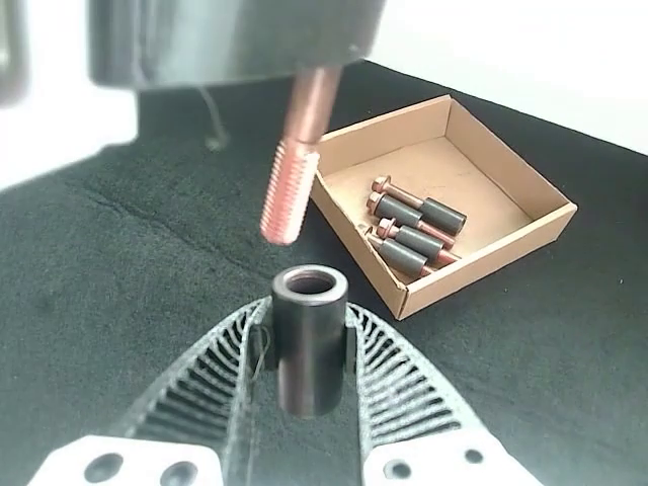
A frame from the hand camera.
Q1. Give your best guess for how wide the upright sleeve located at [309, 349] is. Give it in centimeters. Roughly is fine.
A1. 2 centimeters

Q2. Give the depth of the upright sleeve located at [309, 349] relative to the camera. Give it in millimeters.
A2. 121 millimeters

